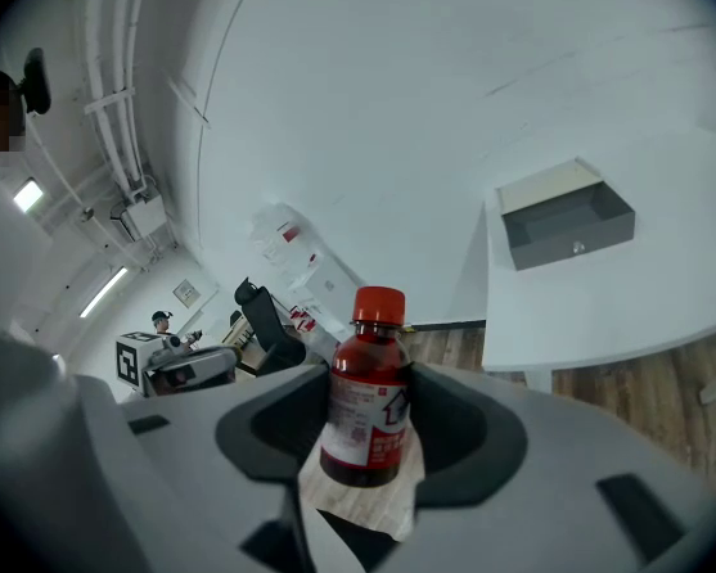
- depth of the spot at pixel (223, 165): 1037 mm.
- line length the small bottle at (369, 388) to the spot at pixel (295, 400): 37 mm.
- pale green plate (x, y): Pale green plate not found.
